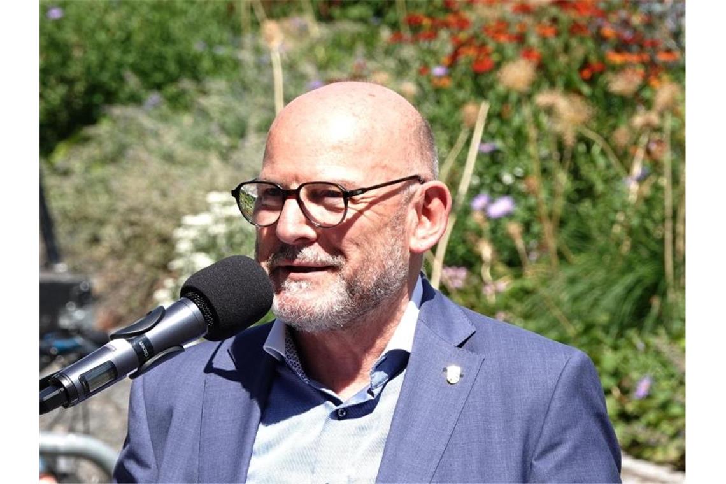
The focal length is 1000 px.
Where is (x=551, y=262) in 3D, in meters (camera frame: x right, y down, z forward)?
(1.10, 0.12, 5.82)

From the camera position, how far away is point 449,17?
306 inches

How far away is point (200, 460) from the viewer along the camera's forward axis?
247 centimetres

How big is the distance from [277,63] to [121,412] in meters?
2.12

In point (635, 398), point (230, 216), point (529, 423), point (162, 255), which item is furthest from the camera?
point (162, 255)

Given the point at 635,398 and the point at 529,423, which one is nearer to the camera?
the point at 529,423

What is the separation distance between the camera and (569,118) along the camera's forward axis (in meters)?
5.62

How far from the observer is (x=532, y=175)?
20.5 feet

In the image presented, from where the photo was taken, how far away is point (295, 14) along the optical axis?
9766 mm

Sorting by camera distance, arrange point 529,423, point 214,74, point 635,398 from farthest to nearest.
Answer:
point 214,74
point 635,398
point 529,423

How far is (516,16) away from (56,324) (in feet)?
13.1

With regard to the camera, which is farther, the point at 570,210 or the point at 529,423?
the point at 570,210

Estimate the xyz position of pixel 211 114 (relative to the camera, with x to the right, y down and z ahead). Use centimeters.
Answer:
(-126, -106, 826)

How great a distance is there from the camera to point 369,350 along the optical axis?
8.30ft

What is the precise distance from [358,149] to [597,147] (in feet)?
14.2

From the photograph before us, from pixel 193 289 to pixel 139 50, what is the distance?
802 centimetres

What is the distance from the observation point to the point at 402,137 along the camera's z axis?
248cm

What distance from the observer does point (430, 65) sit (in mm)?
7625

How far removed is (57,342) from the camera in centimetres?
446

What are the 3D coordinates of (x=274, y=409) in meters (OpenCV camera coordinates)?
(-0.23, 0.43, 2.55)

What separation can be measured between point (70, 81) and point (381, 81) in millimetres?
4858

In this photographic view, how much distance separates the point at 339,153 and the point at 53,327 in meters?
3.74
